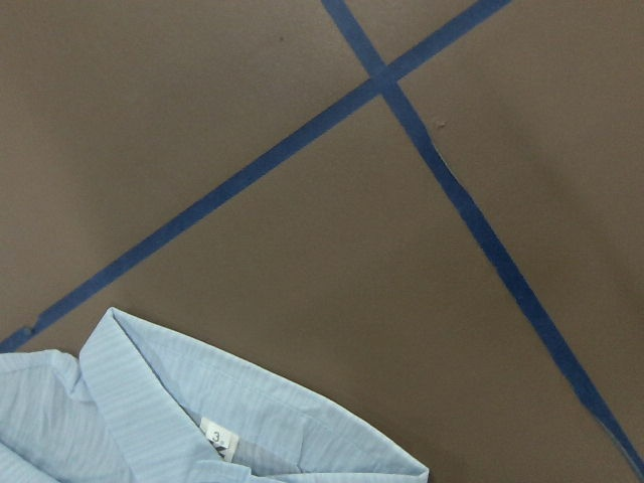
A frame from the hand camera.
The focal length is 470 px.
How far apart are the surface at x=117, y=210 and the surface at x=367, y=383 in real space, point to point? Tell me briefly.
Looks like 17.8 cm.
Estimate the true distance between the surface at x=451, y=454 and the surface at x=216, y=336. Answer in a sentence.
My estimate is 14.3 cm.
Depth estimate for the surface at x=451, y=454, please. Tell me briefly.
Somewhere near 24.4 cm.
